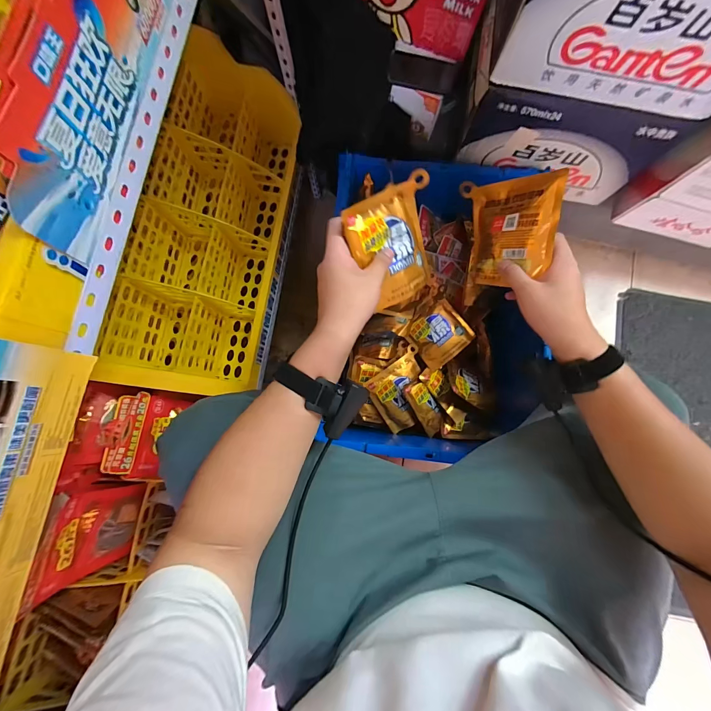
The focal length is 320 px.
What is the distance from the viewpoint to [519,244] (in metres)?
0.391

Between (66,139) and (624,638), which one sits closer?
(66,139)

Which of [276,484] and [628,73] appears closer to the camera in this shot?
[276,484]

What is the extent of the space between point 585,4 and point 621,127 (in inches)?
9.45

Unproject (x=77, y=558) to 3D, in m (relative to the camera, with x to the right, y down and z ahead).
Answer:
(-0.387, 0.282, 0.470)

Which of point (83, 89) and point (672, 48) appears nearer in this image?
point (83, 89)

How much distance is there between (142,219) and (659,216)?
41.72 inches

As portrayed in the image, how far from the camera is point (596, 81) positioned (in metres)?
0.471

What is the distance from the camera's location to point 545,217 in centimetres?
36.3

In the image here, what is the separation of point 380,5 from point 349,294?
65.5cm

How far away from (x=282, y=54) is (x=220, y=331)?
1.818 feet

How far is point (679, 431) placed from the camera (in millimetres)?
302

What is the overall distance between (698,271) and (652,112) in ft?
2.515

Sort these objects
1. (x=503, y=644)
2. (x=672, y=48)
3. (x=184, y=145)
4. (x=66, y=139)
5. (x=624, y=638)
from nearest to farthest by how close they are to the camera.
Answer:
(x=66, y=139) → (x=503, y=644) → (x=624, y=638) → (x=672, y=48) → (x=184, y=145)

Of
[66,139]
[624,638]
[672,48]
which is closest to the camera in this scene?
[66,139]

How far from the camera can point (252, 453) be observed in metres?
0.313

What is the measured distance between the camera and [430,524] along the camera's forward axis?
16.46 inches

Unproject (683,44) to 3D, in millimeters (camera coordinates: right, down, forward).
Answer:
(438, -414, 406)

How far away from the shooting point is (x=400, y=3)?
0.582m

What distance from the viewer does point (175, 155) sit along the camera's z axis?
626mm

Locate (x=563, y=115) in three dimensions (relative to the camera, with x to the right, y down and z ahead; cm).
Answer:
(35.7, -41.3, 53.1)

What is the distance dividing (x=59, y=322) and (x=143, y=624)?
0.220m

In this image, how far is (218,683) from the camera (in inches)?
8.55
